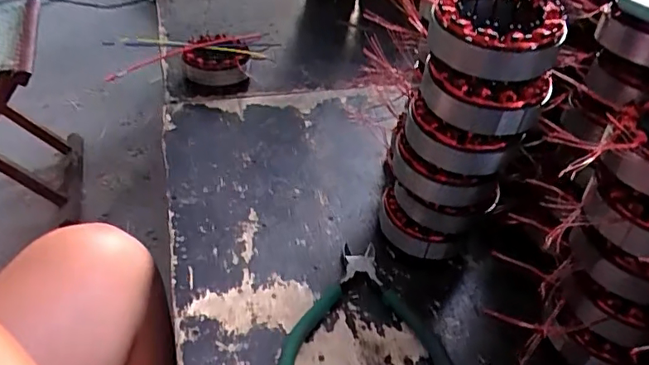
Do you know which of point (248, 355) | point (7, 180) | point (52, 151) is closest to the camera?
point (248, 355)

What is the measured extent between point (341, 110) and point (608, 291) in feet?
1.256

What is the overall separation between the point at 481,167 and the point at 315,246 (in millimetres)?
174

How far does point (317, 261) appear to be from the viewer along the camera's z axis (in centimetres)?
46.8

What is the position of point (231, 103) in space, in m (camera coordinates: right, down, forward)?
(-0.116, -0.098, 0.656)

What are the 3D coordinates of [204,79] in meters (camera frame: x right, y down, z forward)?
(-0.153, -0.131, 0.671)

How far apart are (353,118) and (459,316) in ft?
0.907

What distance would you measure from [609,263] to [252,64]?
1.631ft

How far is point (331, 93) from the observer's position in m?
0.681

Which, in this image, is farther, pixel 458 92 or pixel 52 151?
pixel 52 151

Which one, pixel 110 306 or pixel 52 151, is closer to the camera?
pixel 110 306

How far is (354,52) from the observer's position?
800mm

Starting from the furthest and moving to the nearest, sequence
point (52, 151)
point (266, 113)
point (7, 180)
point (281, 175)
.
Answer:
point (52, 151) → point (7, 180) → point (266, 113) → point (281, 175)

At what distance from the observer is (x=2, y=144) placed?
1.392m

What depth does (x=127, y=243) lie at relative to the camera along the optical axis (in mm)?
466

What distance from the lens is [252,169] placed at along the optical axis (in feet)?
1.836

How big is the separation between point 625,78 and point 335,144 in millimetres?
304

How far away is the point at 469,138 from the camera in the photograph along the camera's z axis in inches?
14.37

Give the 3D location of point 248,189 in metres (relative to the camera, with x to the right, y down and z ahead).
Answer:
(-0.077, 0.007, 0.534)

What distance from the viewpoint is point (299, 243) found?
0.482 metres

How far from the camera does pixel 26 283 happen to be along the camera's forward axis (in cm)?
43.4

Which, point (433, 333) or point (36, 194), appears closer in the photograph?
point (433, 333)

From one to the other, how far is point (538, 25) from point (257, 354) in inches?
11.81
